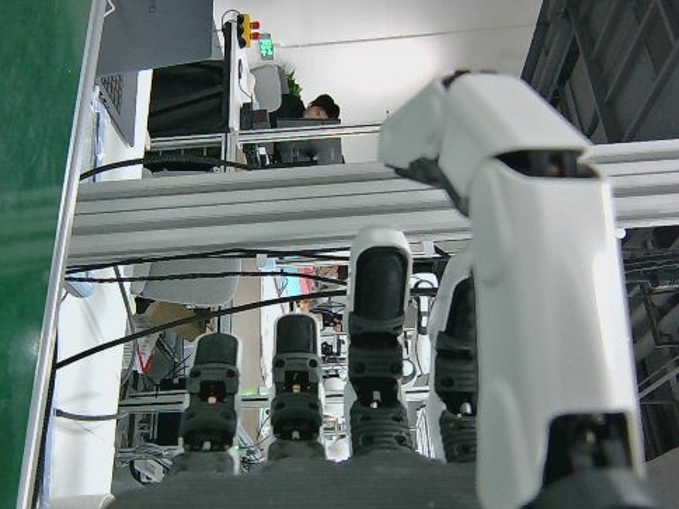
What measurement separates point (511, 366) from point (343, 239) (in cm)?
36.2

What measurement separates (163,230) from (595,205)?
39.1 centimetres

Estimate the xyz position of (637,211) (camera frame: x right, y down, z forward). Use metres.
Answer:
(0.221, -0.032, 0.496)

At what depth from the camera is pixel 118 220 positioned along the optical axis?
500 mm

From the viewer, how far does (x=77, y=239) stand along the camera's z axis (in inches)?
19.69

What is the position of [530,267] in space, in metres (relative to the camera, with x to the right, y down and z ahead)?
(0.045, 0.003, 0.156)

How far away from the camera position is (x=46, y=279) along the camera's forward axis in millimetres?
320

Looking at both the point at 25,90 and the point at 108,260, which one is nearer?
the point at 25,90

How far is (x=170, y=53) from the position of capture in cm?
112.9

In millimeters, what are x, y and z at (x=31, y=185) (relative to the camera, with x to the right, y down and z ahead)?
(-149, -33, 310)

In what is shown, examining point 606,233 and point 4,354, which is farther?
point 4,354

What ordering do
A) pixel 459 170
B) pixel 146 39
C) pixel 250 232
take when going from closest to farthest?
pixel 459 170 < pixel 250 232 < pixel 146 39

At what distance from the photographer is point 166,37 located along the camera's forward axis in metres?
1.15

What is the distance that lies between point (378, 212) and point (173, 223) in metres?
0.16

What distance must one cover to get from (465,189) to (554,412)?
0.07 meters

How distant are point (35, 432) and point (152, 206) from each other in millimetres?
241

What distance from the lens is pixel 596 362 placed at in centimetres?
14.1

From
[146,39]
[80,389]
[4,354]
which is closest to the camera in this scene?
[4,354]

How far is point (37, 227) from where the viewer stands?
31.4cm

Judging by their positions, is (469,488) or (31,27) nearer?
(469,488)

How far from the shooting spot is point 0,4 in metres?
0.29

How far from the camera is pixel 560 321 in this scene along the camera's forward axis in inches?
5.71

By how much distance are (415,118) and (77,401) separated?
93.1cm
